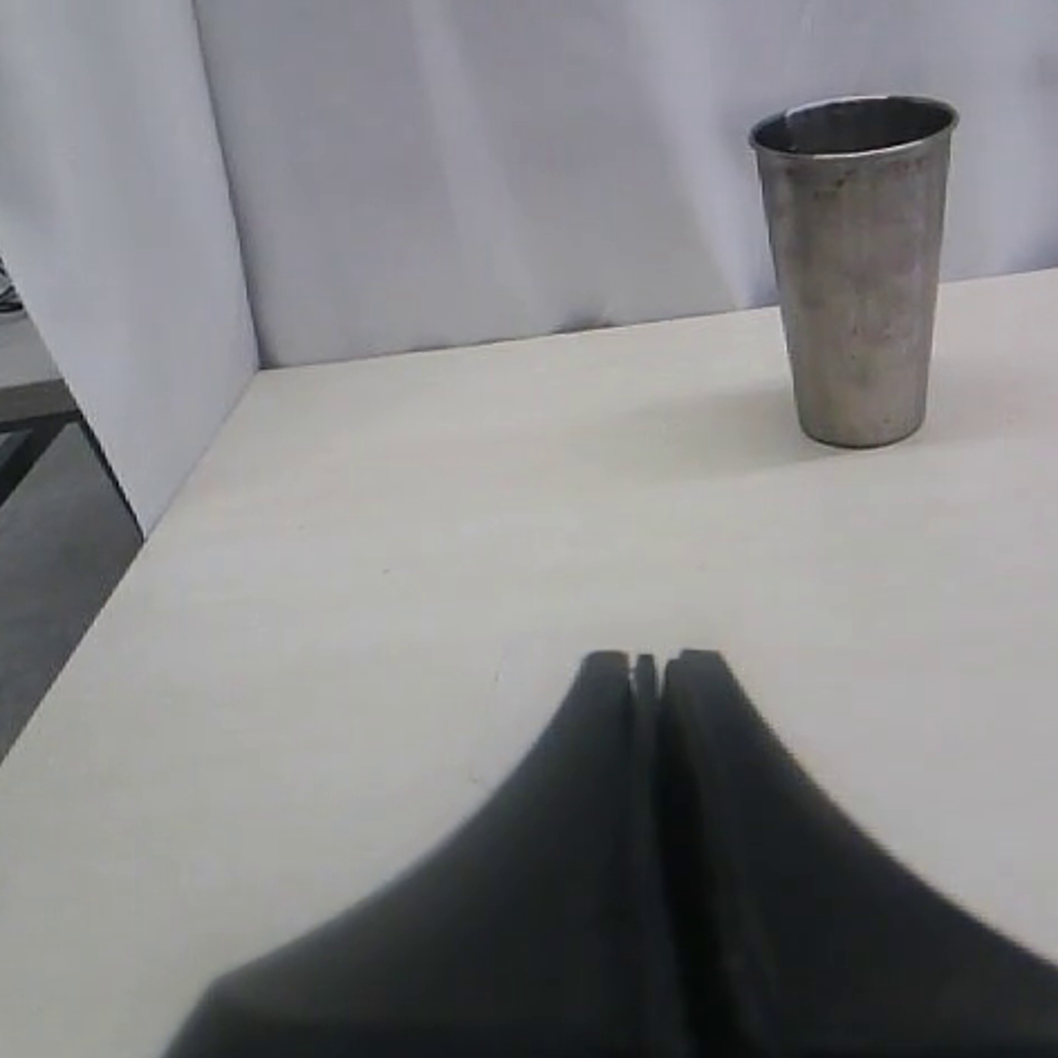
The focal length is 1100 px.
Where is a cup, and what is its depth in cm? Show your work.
Pixel: (857, 272)
Endpoints: (852, 97), (852, 447)
Span in pixels = 447 - 97 = 350 px
Physical span ≈ 16.3 cm
Distance from the camera = focal length × physical span / span in pixels = 1100 × 16.3 / 350 = 51.2 cm
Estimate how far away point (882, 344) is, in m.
0.494
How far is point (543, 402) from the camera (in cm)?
61.5
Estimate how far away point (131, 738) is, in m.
0.422
